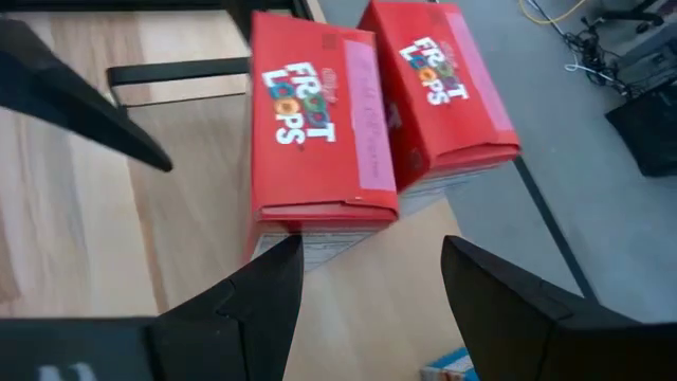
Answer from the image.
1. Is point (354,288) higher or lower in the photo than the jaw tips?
lower
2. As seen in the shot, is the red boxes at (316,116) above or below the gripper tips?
above
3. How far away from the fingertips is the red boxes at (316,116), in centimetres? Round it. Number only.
5
